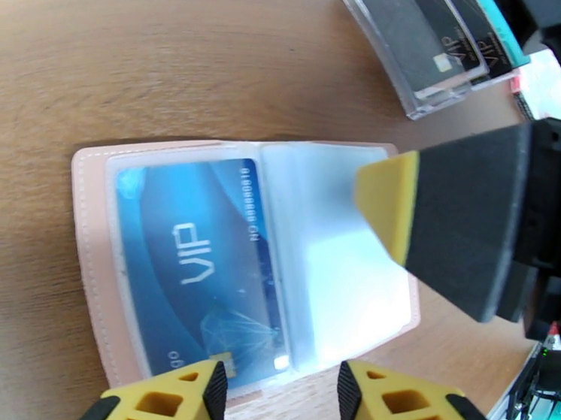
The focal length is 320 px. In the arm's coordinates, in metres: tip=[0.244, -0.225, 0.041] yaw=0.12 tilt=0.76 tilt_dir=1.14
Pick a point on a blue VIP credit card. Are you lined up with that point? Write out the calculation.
Blue VIP credit card: at (191, 255)
Where the gripper would land if it went straight down: (262, 346)
Gap right in the image ≈ -0.027 m
Gap up in the image ≈ 0.034 m
Image right, in the arm's axes = (cos(yaw), sin(yaw)) = (cos(0.12), sin(0.12)) = (0.993, 0.120)
Image up, in the arm's axes = (-sin(yaw), cos(yaw)) = (-0.120, 0.993)
Move = gap right × image right + gap up × image up = -0.027 × (0.993, 0.120) + 0.034 × (-0.120, 0.993) = (-0.031, 0.031) m
New position = tip + move = (0.244, -0.225) + (-0.031, 0.031) = (0.213, -0.194) m
Length of the move = √((-0.031)² + 0.031²) = 0.044 m
Lined up (within 0.02 m)? 0.044 ≥ 0.02, so no
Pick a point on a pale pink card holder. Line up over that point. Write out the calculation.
Pale pink card holder: at (330, 277)
Where the gripper would land if it went straight down: (262, 346)
Gap right in the image ≈ 0.032 m
Gap up in the image ≈ 0.026 m
Image right, in the arm's axes = (cos(yaw), sin(yaw)) = (cos(0.12), sin(0.12)) = (0.993, 0.120)
Image up, in the arm's axes = (-sin(yaw), cos(yaw)) = (-0.120, 0.993)
Move = gap right × image right + gap up × image up = 0.032 × (0.993, 0.120) + 0.026 × (-0.120, 0.993) = (0.029, 0.030) m
New position = tip + move = (0.244, -0.225) + (0.029, 0.030) = (0.273, -0.195) m
Length of the move = √(0.029² + 0.030²) = 0.042 m
Already lined up (within 0.02 m)? 0.042 ≥ 0.02, so no
